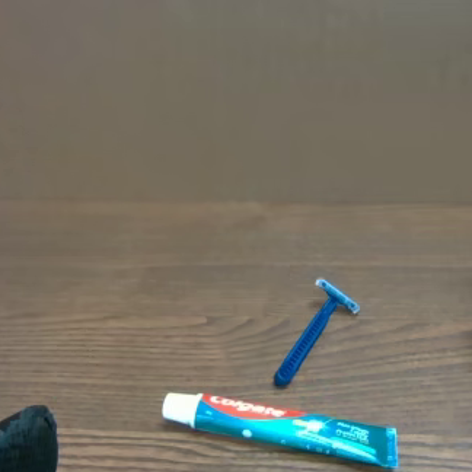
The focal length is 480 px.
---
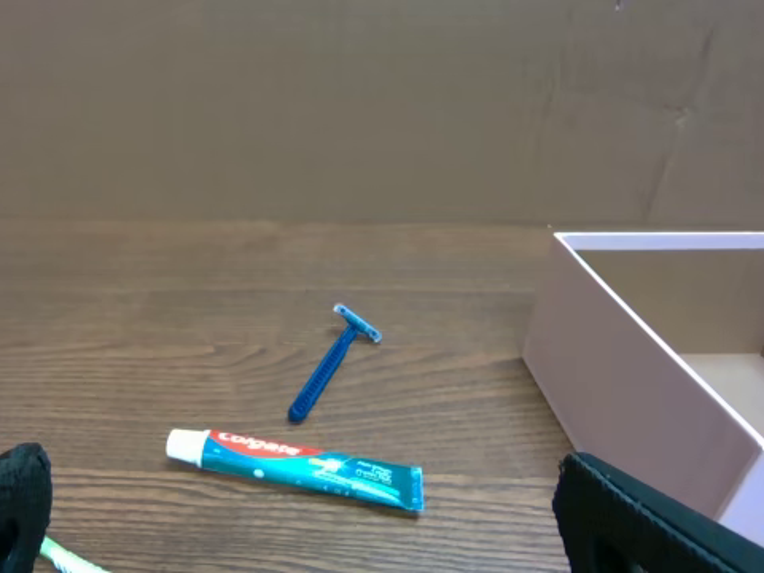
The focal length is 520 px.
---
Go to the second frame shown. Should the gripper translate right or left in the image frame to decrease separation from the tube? left
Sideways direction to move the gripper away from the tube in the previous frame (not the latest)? left
